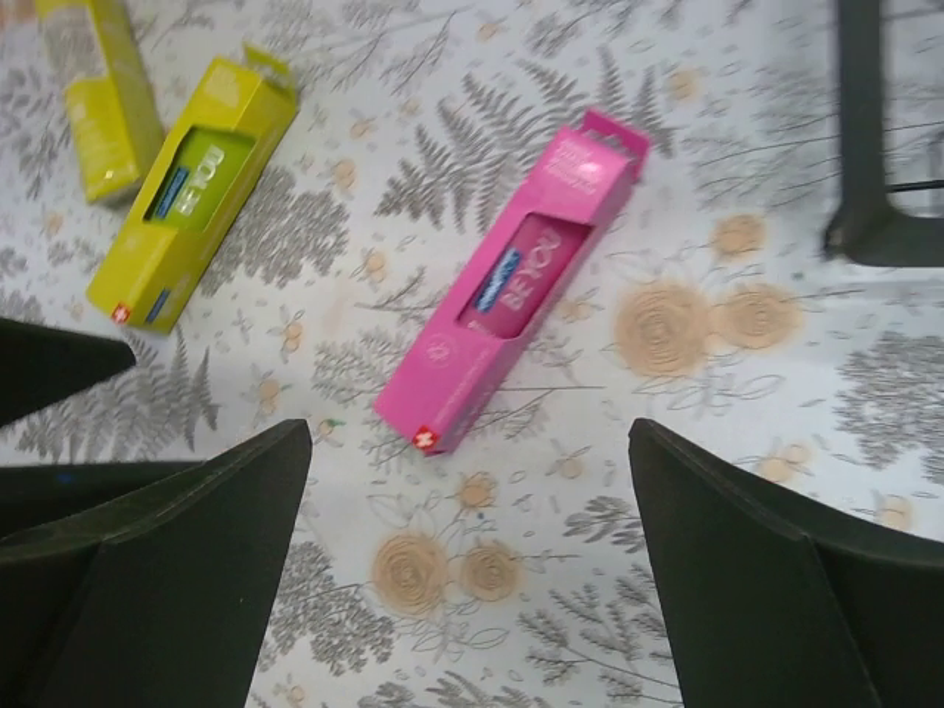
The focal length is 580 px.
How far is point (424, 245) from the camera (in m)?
0.309
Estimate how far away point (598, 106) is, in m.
0.290
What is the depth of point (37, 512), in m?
0.159
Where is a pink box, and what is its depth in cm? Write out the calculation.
Location: (581, 180)
Opposite edges: (404, 437), (620, 125)
Span in pixels = sqrt((620 - 404)**2 + (437 - 125)**2) = 379 px
True span ~ 18.0 cm
Distance = focal length * true span / span in pixels = 580 * 18.0 / 379 = 27.5 cm
